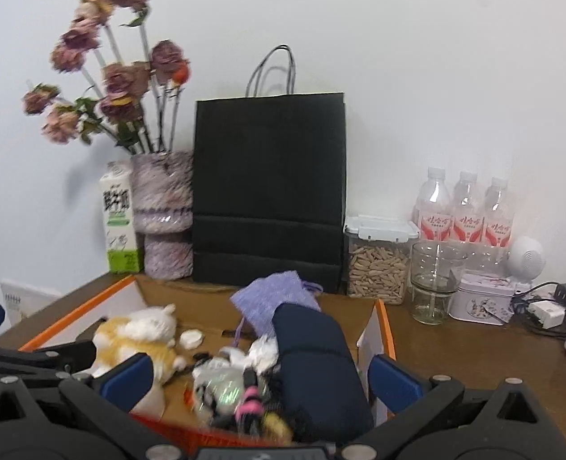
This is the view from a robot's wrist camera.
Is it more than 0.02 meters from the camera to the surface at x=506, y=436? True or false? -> true
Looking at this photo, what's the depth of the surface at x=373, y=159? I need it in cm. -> I'd estimate 58 centimeters.
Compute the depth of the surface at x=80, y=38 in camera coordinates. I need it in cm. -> Roughly 38 centimeters from the viewpoint.
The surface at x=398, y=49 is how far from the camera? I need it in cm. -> Maybe 52 centimeters.
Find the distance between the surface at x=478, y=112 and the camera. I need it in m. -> I'd estimate 0.51 meters.
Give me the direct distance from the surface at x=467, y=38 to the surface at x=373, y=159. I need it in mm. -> Approximately 320 millimeters.
